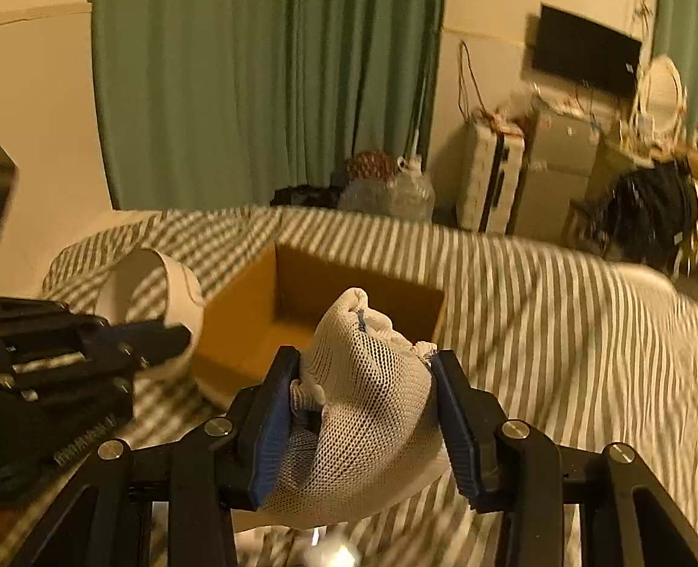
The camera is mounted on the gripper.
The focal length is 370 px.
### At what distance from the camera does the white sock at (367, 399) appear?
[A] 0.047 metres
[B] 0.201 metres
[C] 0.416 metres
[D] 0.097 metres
[D]

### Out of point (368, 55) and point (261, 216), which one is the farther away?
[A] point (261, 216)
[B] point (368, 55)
[B]

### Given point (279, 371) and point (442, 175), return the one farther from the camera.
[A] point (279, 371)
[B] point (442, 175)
[B]

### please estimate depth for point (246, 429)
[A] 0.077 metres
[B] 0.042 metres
[A]

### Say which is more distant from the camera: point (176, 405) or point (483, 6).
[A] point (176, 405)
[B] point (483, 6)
[B]

